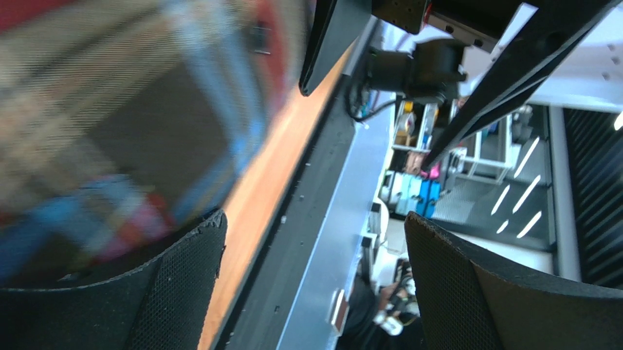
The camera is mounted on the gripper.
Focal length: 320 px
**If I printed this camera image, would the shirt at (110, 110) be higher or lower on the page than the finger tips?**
Higher.

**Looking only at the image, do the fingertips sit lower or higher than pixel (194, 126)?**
Lower.

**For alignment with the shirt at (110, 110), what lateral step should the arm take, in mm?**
Left: 83 millimetres.

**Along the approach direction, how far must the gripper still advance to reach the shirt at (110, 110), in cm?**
Roughly 2.0 centimetres.

